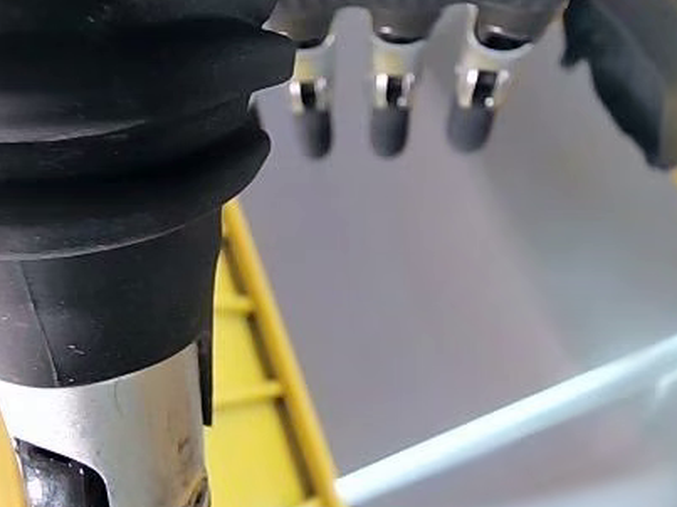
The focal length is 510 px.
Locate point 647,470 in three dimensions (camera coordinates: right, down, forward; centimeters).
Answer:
(51.4, 36.1, 88.5)

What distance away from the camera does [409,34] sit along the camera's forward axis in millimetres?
142

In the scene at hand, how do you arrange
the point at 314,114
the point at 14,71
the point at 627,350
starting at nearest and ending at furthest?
1. the point at 14,71
2. the point at 314,114
3. the point at 627,350

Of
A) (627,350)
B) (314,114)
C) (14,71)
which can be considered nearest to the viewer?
(14,71)

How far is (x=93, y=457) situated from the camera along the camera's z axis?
0.07m

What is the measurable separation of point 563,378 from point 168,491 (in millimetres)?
988

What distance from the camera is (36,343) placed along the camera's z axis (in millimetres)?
66

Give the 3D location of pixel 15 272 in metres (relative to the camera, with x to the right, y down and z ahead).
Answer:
(-0.039, 0.002, 0.060)

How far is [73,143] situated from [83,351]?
0.03 metres

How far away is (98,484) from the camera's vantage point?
77 millimetres

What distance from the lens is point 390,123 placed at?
0.585 ft

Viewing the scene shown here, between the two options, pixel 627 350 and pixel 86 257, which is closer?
pixel 86 257

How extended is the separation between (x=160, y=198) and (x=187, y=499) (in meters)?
0.06

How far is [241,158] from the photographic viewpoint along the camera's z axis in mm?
71

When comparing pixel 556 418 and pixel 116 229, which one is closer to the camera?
pixel 116 229

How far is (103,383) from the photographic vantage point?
7.1 cm

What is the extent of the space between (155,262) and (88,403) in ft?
0.08

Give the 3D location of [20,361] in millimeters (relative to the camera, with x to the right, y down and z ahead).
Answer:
(-42, 14, 68)

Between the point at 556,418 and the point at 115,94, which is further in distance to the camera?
the point at 556,418

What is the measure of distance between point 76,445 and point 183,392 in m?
0.02

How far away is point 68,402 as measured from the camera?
0.07 metres

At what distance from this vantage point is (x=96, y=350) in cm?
6.9
